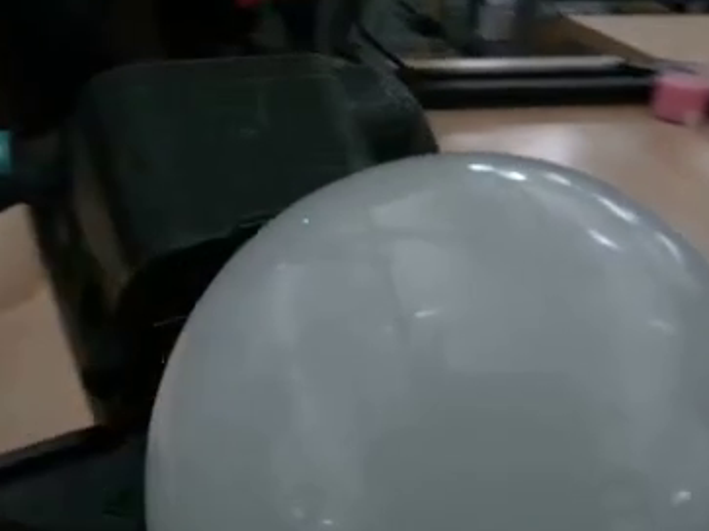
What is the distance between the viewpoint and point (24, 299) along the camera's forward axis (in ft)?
1.041

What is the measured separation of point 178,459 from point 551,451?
3.4cm

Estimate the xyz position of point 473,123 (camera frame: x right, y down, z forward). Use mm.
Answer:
(101, -120, 543)

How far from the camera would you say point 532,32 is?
2.076 m

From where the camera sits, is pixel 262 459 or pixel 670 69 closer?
pixel 262 459

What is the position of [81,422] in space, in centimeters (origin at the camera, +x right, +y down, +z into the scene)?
(-10.6, 6.1, 24.5)

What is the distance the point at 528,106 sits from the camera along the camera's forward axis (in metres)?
0.583

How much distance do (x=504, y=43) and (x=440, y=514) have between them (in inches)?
92.15

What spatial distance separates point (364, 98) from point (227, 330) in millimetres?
67

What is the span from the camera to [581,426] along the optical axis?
0.053m

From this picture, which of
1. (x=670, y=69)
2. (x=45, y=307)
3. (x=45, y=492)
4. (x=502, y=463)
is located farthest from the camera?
(x=670, y=69)

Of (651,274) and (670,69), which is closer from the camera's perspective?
(651,274)

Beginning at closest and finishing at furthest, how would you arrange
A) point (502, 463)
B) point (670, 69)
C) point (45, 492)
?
point (502, 463)
point (45, 492)
point (670, 69)

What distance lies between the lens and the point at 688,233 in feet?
1.237

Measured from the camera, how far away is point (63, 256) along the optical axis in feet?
0.489

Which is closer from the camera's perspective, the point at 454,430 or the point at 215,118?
the point at 454,430

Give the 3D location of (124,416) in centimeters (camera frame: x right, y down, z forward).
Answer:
(-4.6, 3.0, 12.7)

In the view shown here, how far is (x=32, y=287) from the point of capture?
0.328m

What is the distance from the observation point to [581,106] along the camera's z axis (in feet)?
1.918

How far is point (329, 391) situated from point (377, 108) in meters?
0.074

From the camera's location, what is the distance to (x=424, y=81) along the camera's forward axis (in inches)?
22.81

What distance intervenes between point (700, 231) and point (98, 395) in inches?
14.30
